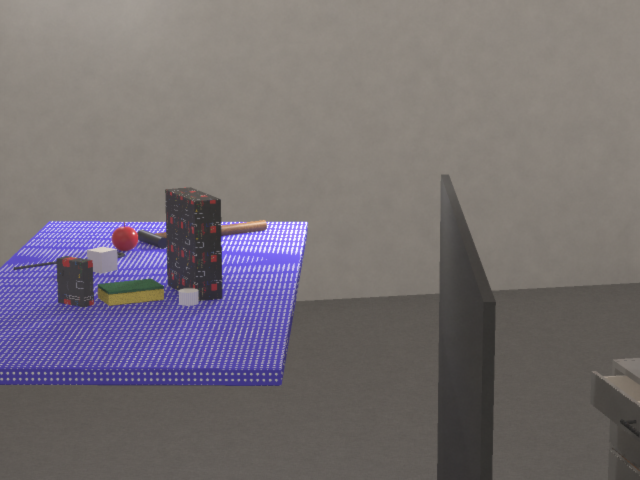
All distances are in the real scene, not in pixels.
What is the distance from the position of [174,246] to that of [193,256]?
102 millimetres

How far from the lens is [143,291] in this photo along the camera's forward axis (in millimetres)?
2942

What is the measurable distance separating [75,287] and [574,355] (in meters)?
3.244

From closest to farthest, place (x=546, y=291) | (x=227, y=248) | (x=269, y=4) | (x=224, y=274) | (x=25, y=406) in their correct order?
(x=224, y=274) < (x=227, y=248) < (x=25, y=406) < (x=269, y=4) < (x=546, y=291)

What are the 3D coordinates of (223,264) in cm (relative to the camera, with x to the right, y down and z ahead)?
(-20.9, 5.3, 327.9)

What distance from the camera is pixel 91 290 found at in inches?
114.90

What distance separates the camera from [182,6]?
6.310 metres

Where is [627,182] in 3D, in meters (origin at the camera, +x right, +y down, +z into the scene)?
(1.394, -0.261, 6.878)

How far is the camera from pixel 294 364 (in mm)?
5690

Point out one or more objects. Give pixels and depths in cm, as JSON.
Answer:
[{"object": "box", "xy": [194, 242], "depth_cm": 293.0}, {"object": "cap", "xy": [188, 297], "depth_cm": 291.5}]

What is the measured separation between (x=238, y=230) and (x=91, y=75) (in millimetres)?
2875

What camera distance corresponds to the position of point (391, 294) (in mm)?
6748

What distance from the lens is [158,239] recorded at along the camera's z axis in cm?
343.6

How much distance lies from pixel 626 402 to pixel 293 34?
323.8 centimetres

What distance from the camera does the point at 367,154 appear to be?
659.9 cm

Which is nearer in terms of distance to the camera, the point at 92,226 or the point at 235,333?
the point at 235,333

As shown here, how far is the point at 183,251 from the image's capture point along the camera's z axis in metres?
2.988

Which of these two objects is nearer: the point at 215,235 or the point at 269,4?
the point at 215,235
